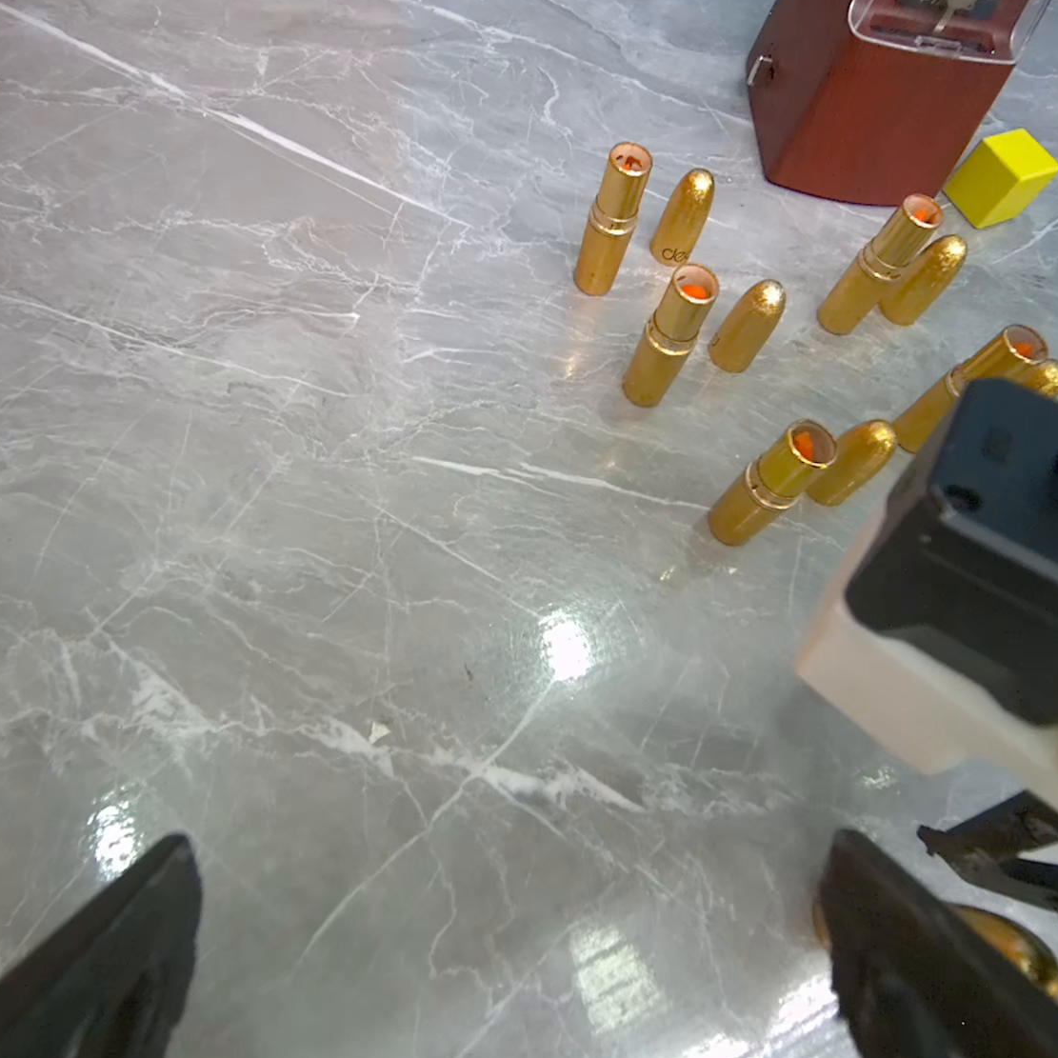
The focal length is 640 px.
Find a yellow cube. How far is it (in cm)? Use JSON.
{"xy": [1008, 168], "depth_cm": 31.2}
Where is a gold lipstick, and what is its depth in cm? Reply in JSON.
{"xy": [627, 168], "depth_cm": 24.1}
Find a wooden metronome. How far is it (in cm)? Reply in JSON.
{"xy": [874, 76], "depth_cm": 28.3}
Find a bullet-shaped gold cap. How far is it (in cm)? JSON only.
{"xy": [748, 327], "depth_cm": 25.6}
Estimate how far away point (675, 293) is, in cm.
21.4
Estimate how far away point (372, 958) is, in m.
0.178
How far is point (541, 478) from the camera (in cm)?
24.4
